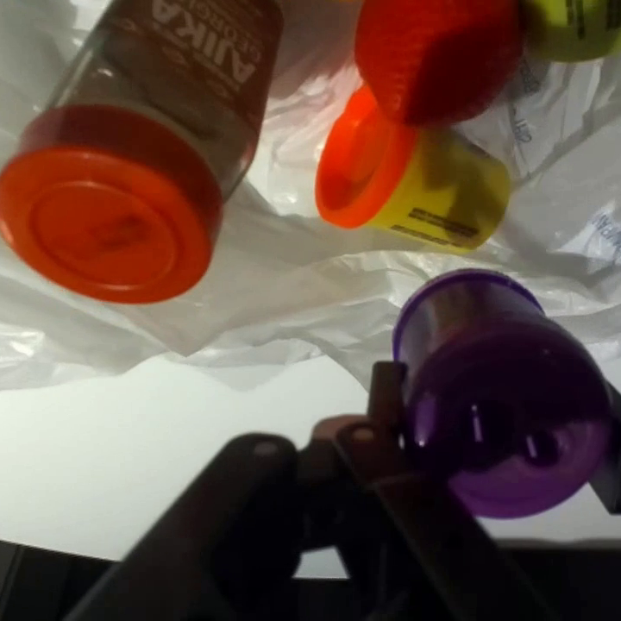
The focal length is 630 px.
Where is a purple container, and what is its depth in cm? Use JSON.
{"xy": [506, 389], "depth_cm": 13.4}
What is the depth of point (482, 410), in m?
0.135
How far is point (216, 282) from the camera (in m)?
0.235
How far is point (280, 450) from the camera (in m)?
0.117
